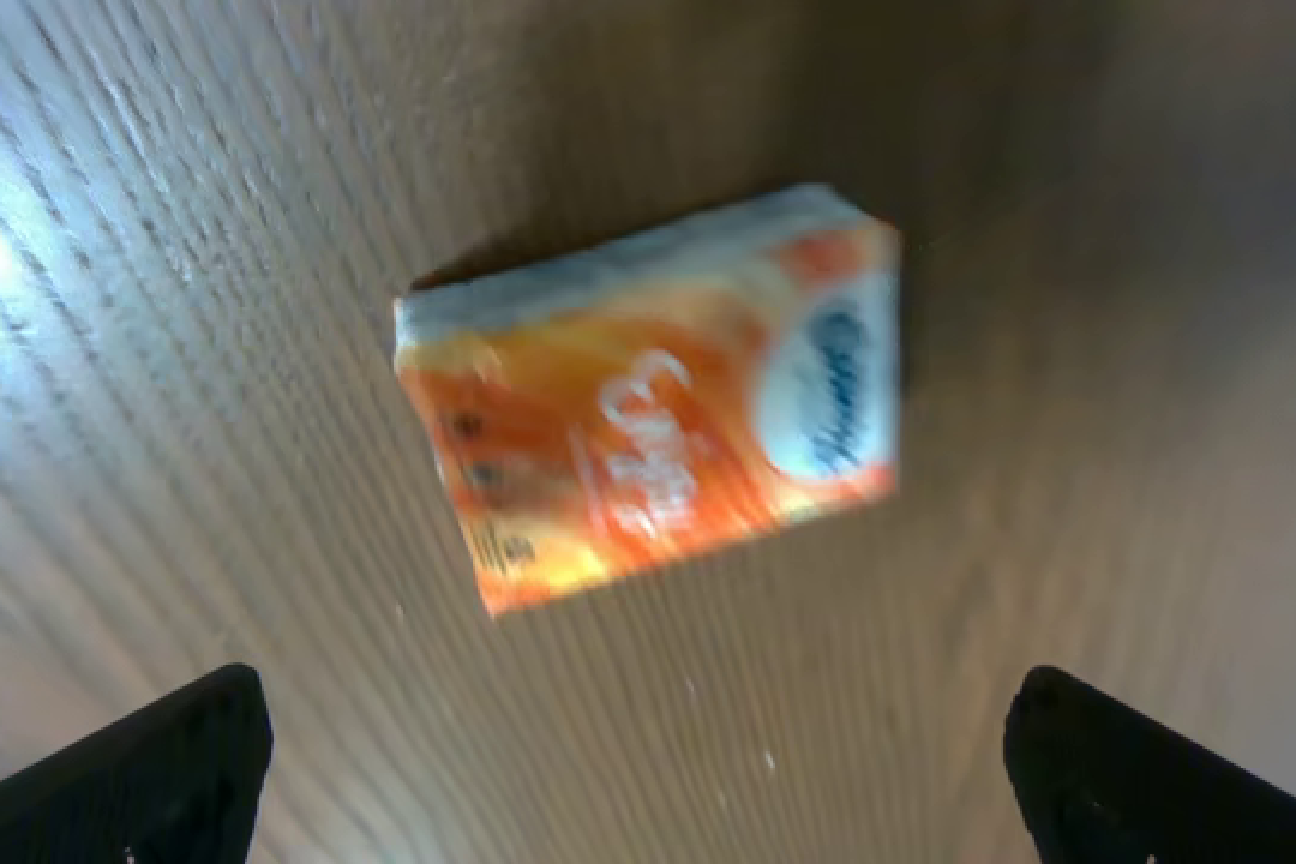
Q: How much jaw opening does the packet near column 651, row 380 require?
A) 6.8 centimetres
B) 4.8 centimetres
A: A
